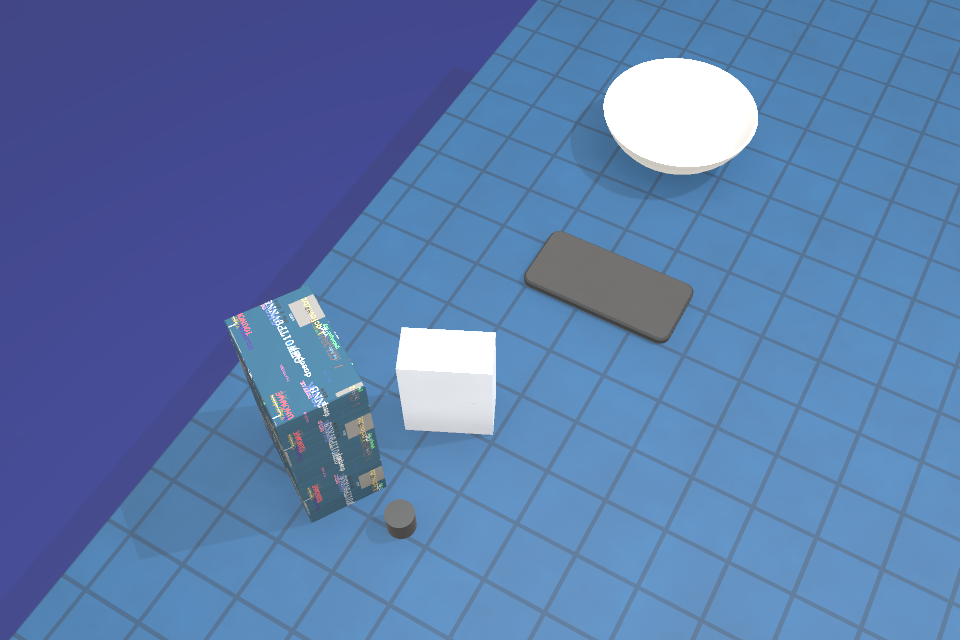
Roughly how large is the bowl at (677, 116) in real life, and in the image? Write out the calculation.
Actual size ~ 14.5 cm
Endpoints: (605, 116), (757, 116)
Apparent size = 757 - 605 = 152 px
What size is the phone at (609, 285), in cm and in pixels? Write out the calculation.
Actual size ~ 14.0 cm
Endpoints: (537, 254), (680, 317)
Apparent size = sqrt((680 - 537)**2 + (317 - 254)**2) = 156 px
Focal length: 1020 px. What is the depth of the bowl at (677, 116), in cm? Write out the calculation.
Depth = focal length * actual size / apparent size = 1020 * 14.5 / 152 = 97.3 cm
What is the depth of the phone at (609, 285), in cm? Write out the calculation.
Depth = focal length * actual size / apparent size = 1020 * 14.0 / 156 = 91.5 cm
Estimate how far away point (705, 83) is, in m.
1.02
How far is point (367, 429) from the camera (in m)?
0.72
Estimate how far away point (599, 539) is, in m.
0.78
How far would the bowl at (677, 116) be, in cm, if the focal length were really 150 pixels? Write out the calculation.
Depth = focal length * actual size / apparent size = 150 * 14.5 / 152 = 14.3 cm
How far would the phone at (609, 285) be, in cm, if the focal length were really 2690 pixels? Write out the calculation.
Depth = focal length * actual size / apparent size = 2690 * 14.0 / 156 = 241.4 cm
